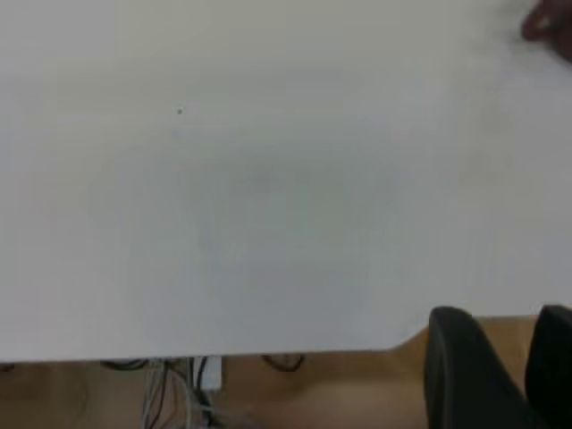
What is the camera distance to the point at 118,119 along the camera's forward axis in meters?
0.534

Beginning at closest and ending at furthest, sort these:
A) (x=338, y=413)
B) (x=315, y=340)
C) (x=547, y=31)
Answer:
1. (x=315, y=340)
2. (x=547, y=31)
3. (x=338, y=413)

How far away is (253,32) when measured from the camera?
1.842 ft

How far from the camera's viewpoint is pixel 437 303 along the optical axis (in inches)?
18.42

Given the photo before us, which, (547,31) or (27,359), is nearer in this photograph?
(27,359)

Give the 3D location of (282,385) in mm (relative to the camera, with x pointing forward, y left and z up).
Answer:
(1060, 18, -318)

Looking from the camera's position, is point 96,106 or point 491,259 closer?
point 491,259

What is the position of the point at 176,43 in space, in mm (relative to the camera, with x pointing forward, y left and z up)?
(559, 117, 181)

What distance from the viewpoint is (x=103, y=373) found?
1108 mm

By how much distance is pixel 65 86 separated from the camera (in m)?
0.547

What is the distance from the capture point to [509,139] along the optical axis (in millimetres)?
516

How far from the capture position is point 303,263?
0.483 meters

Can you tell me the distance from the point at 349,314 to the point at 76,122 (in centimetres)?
31.8

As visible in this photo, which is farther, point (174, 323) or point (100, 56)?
point (100, 56)

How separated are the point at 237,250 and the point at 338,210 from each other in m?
0.099

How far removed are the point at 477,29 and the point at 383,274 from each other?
0.899 feet

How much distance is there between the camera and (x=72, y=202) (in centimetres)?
50.7

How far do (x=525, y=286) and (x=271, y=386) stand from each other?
27.10 inches

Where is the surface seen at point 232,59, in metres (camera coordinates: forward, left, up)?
(0.552, 0.059, 0.163)

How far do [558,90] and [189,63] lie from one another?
361mm

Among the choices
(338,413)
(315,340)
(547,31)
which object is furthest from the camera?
(338,413)

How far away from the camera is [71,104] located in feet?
1.772

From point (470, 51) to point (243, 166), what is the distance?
254mm
